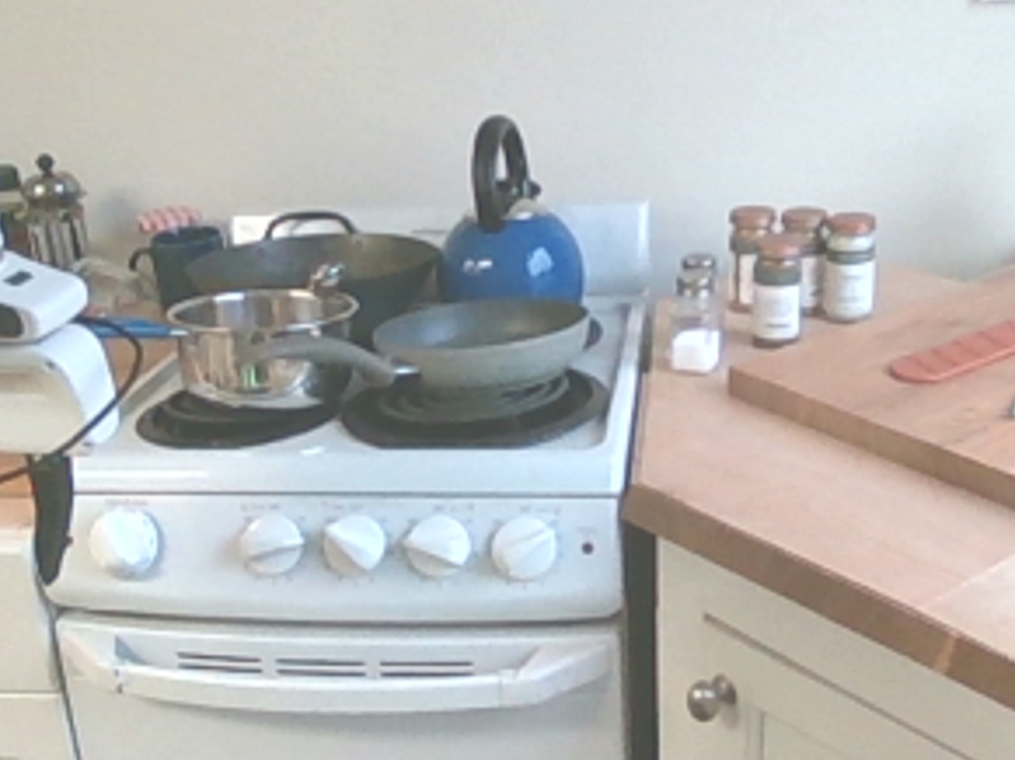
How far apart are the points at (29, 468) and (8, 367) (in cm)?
7.1
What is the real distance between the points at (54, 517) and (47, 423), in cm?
7.5
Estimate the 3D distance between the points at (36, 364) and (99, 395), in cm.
4.4
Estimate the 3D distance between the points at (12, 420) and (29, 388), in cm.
2.5
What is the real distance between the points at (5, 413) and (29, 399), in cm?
2.2
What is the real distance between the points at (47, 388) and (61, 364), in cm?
2.5
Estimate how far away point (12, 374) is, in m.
0.835
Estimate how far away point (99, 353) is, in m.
0.849
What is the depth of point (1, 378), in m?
0.838
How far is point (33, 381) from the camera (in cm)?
83.3
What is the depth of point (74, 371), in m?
0.822
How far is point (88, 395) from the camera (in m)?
0.833
